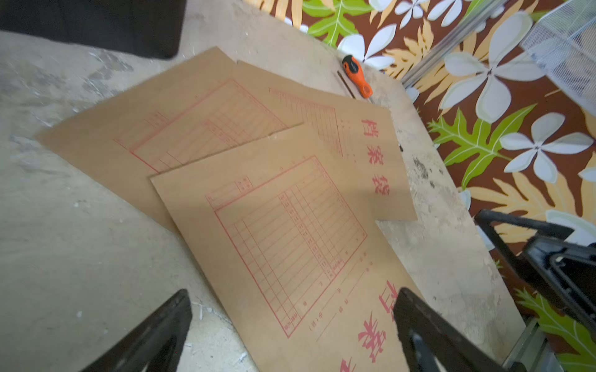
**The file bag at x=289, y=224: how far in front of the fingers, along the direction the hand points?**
14.0 cm.

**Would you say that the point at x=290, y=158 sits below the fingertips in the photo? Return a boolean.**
False.

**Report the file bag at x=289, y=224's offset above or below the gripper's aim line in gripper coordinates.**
Down by 6.7 cm.

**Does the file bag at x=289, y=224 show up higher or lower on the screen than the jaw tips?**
Higher.

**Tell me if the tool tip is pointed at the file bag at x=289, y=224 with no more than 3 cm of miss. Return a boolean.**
False

